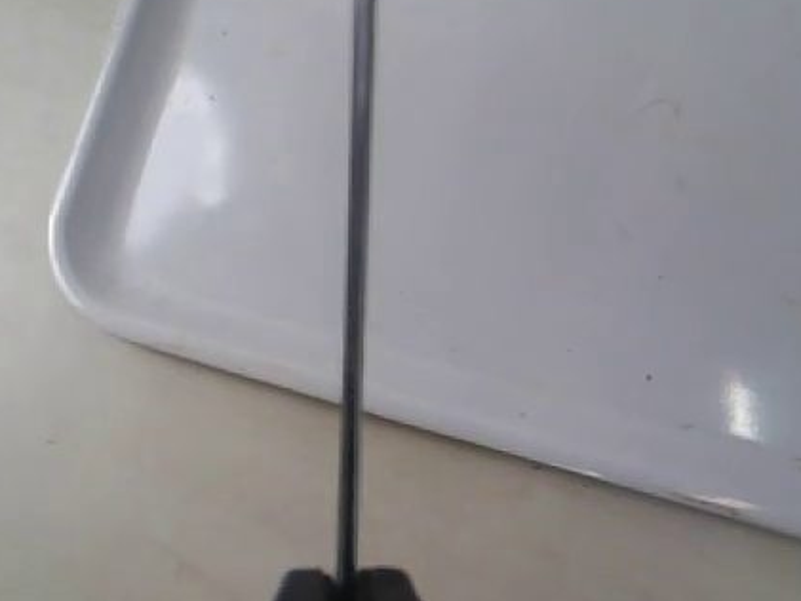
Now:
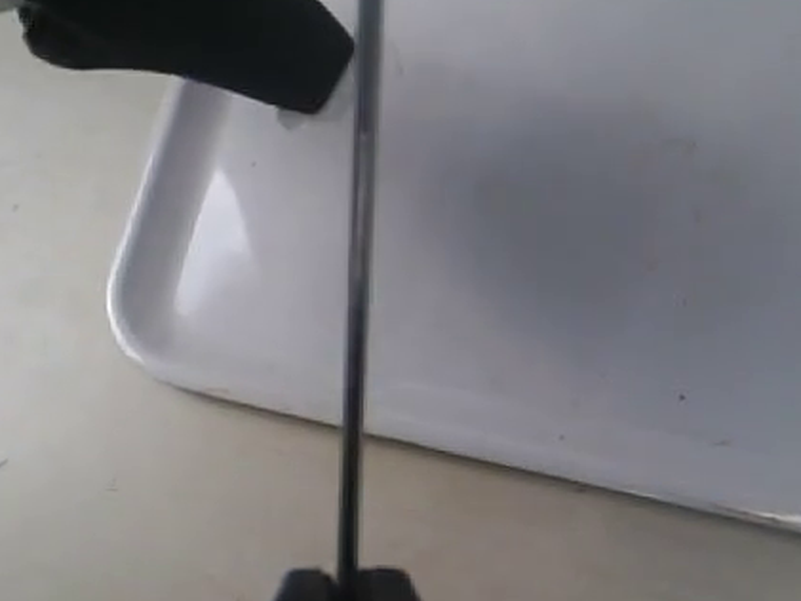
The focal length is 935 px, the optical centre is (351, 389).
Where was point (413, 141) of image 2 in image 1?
[386, 85]
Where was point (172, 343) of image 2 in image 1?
[118, 291]
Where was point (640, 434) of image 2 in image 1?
[603, 415]
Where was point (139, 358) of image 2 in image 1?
[83, 306]
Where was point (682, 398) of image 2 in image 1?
[648, 380]
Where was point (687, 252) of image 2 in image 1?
[666, 225]
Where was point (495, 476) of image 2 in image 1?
[453, 450]
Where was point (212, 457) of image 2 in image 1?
[159, 414]
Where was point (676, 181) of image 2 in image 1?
[659, 148]
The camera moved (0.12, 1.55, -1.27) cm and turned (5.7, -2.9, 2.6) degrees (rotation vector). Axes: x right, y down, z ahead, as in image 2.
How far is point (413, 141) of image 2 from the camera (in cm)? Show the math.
Match in image 1: (386, 85)
Lens distortion: small
Corrected for the turn = (386, 85) rotated by (-5.7, 2.9, -2.6) degrees = (421, 182)
Parallax in y = 182 - 141 = 41 px
Pixels from centre = 182 - 389 = -207 px
Depth = (focal length × move down - pixels from centre × move ahead) / parallax = (935 × 1.55 - (-207) × (-1.27)) / 41 = (1449.25 - 262.89) / 41 = 1186.36 / 41 = 28.9 cm
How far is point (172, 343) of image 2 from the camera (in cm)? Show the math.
Match in image 1: (118, 291)
Lens distortion: small
Corrected for the turn = (118, 291) rotated by (-5.7, 2.9, -2.6) degrees = (167, 394)
Parallax in y = 394 - 343 = 51 px
Pixels from centre = 394 - 389 = 5 px
Depth = (focal length × move down - pixels from centre × move ahead) / parallax = (935 × 1.55 - 5 × (-1.27)) / 51 = (1449.25 - (-6.35)) / 51 = 1455.6 / 51 = 28.5 cm
